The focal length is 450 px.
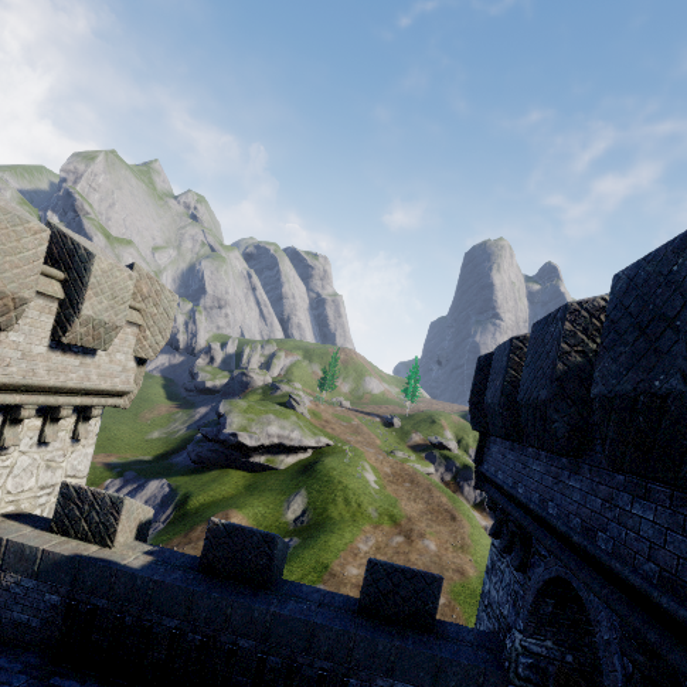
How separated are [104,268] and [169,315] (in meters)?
2.90

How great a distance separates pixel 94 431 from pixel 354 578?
25.2 m

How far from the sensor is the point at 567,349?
530 cm

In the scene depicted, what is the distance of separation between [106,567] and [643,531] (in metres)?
8.05

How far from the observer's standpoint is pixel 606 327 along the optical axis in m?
4.09

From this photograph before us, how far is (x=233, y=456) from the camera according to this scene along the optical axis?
5056 centimetres

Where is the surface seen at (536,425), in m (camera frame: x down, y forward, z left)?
(1.11, 5.84, -2.55)

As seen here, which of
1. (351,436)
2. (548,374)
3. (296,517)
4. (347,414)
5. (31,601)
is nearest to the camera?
(548,374)

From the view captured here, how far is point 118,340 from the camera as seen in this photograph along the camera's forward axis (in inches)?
429

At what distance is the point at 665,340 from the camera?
3083mm

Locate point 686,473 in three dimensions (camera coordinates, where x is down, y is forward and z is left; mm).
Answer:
(860, 2838, -2242)

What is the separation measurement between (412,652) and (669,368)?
20.6ft

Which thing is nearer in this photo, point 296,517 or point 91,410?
point 91,410

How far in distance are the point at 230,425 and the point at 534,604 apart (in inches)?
1783

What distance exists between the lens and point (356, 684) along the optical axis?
6931 millimetres

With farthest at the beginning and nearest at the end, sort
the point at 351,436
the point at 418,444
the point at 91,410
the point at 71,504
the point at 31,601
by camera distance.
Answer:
the point at 418,444 → the point at 351,436 → the point at 91,410 → the point at 71,504 → the point at 31,601

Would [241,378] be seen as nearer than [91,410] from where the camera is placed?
No

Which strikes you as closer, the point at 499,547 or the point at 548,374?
the point at 548,374

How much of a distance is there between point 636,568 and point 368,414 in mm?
73004

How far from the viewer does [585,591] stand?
510cm

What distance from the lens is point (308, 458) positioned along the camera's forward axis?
5110cm

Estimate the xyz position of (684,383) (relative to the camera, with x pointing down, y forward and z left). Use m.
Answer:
(0.26, 2.79, -2.17)

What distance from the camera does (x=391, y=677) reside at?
6886 millimetres
